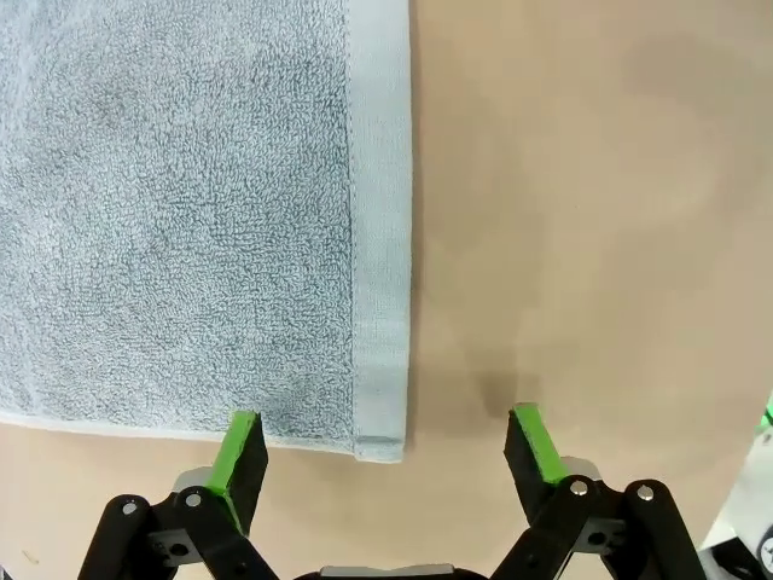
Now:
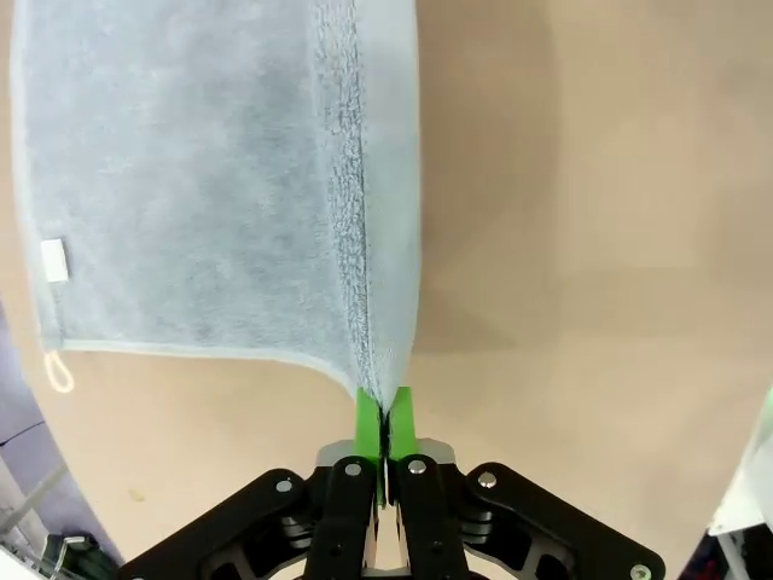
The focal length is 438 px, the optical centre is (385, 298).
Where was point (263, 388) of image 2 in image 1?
[107, 461]
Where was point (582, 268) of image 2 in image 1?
[503, 300]
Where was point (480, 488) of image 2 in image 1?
on the gripper
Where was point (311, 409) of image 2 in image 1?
[163, 487]
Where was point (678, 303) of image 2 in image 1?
[647, 339]
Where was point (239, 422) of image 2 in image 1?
[96, 496]
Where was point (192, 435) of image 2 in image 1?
[58, 505]
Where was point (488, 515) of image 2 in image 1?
on the gripper
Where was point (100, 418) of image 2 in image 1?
out of view
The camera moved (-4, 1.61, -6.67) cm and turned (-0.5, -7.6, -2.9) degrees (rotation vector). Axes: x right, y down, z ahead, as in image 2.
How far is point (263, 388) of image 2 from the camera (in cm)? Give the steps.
In image 1: (107, 461)
Lens distortion: too large to triangulate
Depth by eye ≈ 25.4 cm
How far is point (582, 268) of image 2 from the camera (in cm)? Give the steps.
In image 1: (503, 300)
Lens distortion: too large to triangulate
Depth by eye ≈ 19.6 cm
